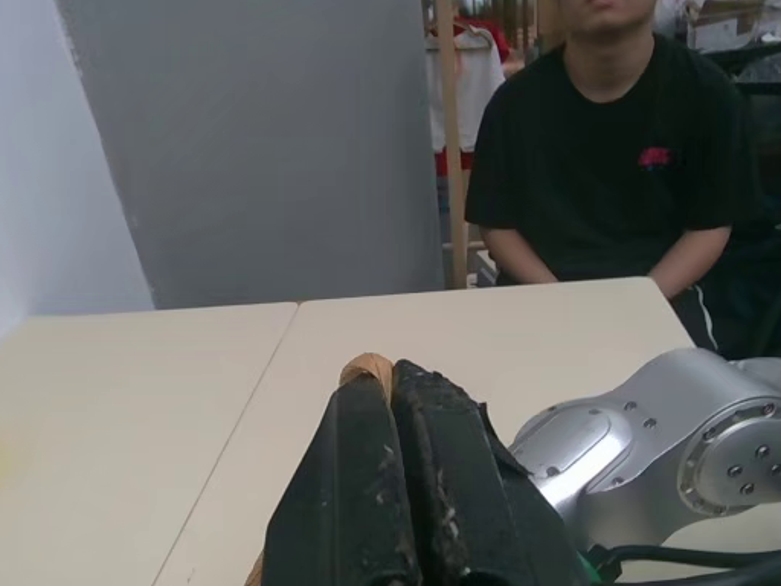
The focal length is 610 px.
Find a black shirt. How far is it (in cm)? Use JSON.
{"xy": [600, 182], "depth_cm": 94.9}
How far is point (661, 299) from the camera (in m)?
0.625
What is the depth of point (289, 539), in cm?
6.3
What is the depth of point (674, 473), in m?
0.213
